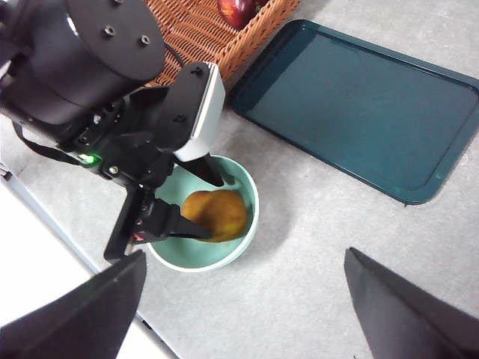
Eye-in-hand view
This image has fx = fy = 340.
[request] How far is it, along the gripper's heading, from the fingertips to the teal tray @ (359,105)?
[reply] 29.2 cm
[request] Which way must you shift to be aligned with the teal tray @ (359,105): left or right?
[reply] right
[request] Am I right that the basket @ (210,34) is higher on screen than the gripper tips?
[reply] yes
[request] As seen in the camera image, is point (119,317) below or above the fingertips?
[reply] below
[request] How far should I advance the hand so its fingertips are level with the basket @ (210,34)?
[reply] 42.9 cm
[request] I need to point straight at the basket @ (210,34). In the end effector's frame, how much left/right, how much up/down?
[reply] 5.0 cm to the left and 9.0 cm up
